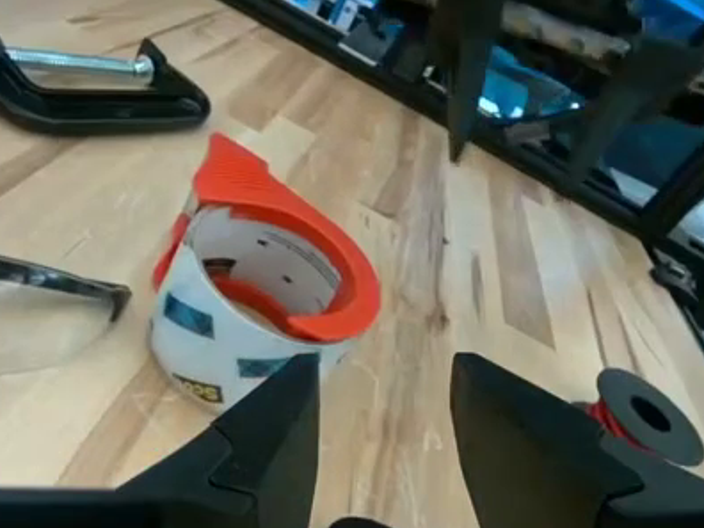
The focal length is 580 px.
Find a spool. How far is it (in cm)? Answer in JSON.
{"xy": [640, 416], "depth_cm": 32.7}
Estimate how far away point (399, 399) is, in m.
0.296
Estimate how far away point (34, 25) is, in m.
0.421
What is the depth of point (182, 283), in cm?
21.9
